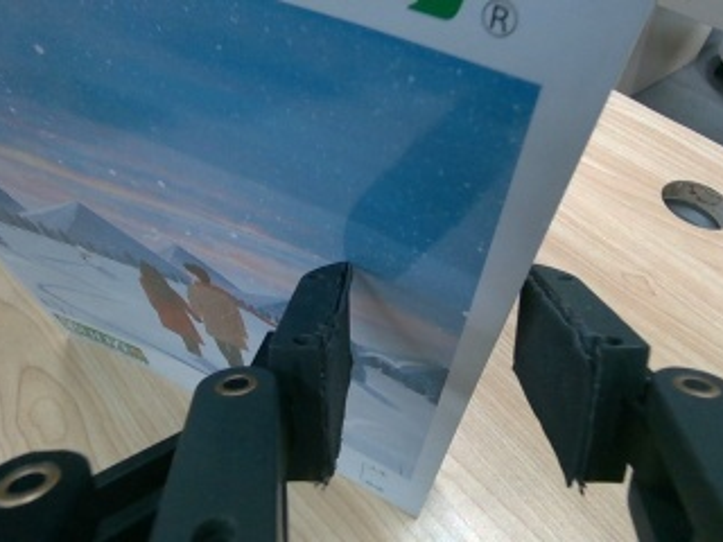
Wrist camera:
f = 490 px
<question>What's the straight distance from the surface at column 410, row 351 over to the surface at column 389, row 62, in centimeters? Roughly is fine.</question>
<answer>6cm</answer>
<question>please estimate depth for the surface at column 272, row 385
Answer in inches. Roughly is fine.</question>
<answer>3in</answer>
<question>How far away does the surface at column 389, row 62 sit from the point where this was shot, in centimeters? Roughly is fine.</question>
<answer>6cm</answer>
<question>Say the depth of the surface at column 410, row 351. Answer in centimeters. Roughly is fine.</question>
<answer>10cm</answer>
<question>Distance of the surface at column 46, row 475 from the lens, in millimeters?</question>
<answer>58mm</answer>
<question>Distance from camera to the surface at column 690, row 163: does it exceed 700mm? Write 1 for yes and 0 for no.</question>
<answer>0</answer>
